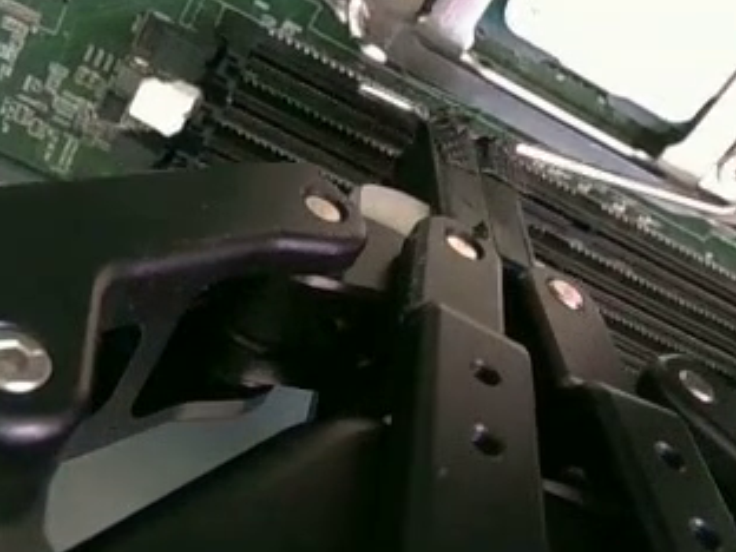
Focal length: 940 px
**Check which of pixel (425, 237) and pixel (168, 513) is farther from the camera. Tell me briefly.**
Given pixel (425, 237) and pixel (168, 513), the farther one from the lens is pixel (425, 237).

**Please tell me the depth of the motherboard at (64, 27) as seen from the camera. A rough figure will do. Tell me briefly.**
Measured from the camera, the motherboard at (64, 27) is 16 centimetres away.

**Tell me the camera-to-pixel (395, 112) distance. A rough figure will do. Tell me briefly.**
From the lens, pixel (395, 112) is about 16 centimetres away.

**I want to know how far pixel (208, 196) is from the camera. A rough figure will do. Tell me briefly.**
Pixel (208, 196) has a depth from the camera of 10 centimetres.

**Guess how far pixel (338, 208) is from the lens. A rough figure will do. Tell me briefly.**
The z-distance from the camera to pixel (338, 208) is 11 centimetres.

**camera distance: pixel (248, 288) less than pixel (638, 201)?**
yes

